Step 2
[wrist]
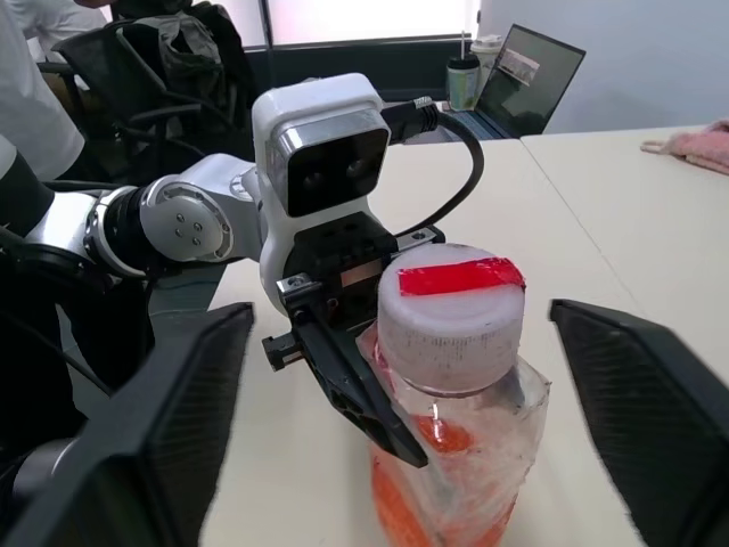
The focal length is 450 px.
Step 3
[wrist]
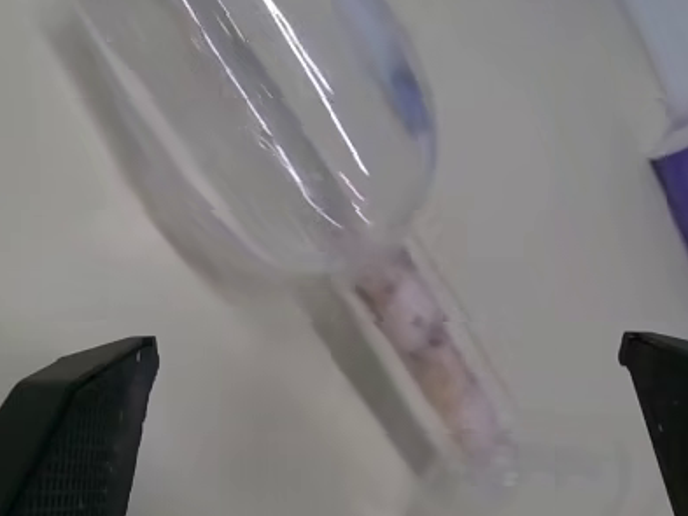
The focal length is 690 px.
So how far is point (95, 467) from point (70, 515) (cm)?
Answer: 0.8 centimetres
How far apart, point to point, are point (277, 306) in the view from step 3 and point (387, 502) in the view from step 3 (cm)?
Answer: 6.5 centimetres
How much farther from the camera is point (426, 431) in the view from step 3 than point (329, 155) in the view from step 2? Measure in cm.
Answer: 5.8 centimetres
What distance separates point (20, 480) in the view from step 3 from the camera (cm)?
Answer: 6.1 centimetres
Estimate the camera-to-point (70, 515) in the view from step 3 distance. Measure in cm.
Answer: 6.9 centimetres
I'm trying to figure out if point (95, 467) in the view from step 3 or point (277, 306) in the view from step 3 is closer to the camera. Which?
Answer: point (95, 467) in the view from step 3
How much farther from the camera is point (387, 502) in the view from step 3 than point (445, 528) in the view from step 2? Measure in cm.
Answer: 3.1 centimetres
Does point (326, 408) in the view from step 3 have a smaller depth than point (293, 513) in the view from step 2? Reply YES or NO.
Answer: YES
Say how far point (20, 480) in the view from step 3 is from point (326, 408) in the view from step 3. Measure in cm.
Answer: 13.4 centimetres
